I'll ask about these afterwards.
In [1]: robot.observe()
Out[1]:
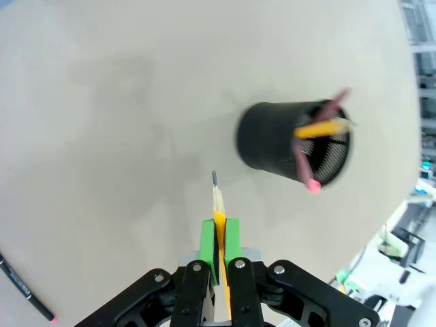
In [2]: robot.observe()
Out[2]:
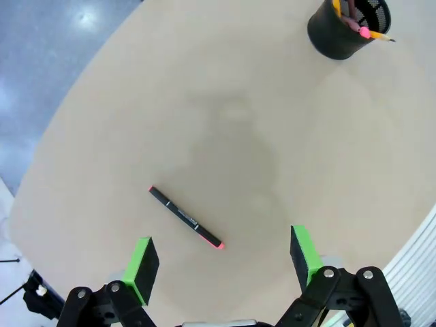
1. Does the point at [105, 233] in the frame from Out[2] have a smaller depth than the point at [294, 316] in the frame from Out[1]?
no
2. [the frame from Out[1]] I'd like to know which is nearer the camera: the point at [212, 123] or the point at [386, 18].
the point at [212, 123]
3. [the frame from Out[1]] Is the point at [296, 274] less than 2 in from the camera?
no
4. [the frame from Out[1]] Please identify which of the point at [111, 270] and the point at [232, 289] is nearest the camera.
the point at [232, 289]
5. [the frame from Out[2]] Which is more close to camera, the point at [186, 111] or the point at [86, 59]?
the point at [186, 111]
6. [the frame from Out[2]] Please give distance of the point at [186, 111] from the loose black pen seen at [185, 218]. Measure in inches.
6 in
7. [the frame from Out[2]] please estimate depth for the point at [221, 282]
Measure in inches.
14 in
